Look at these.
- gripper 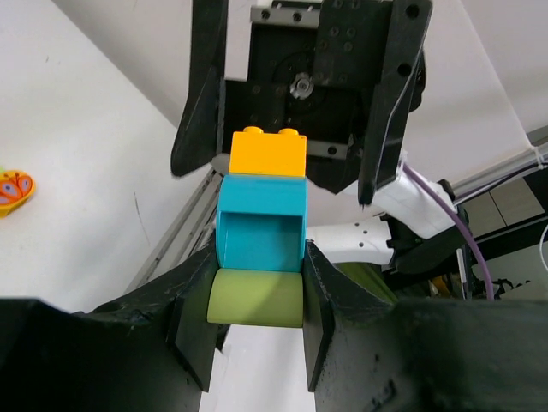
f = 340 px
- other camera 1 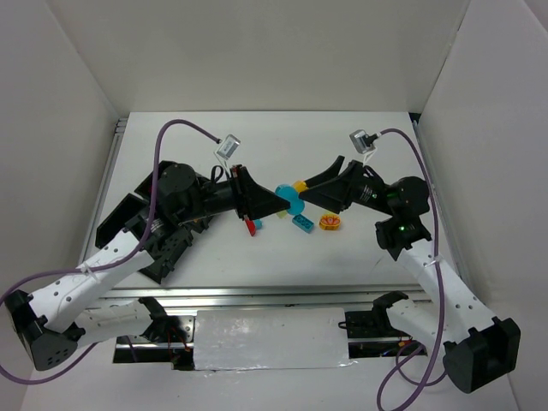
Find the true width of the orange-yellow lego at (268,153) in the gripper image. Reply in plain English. The physical width of the orange-yellow lego at (268,153) in the gripper image comes out to 3.1 centimeters.
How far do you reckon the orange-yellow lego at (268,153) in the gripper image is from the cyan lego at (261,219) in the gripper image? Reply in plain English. The distance from the orange-yellow lego at (268,153) in the gripper image to the cyan lego at (261,219) in the gripper image is 2.9 centimeters.
